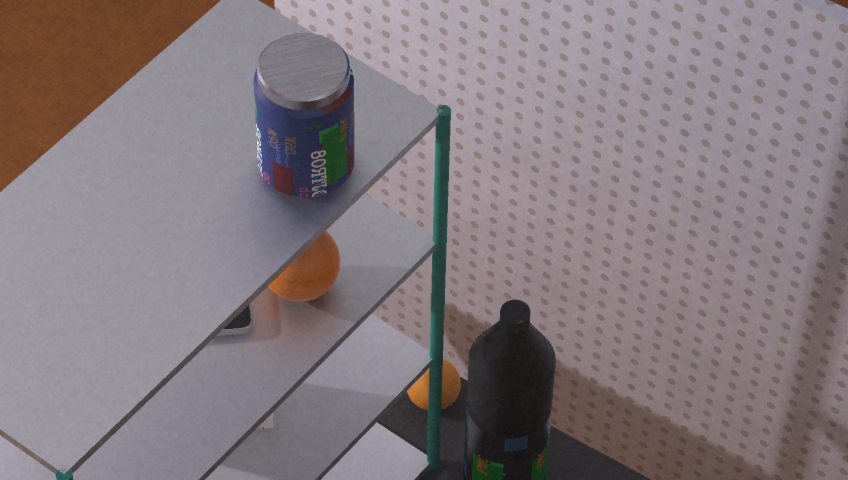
From where this photo was taken, how far away is pixel (459, 167)? Measure in feet.

11 ft.

From where this photo was taken, how far away is the bottle near (509, 399)? Measure in feet.

9 ft.

Pixel (531, 437) — depth? Measure in feet.

9 ft.

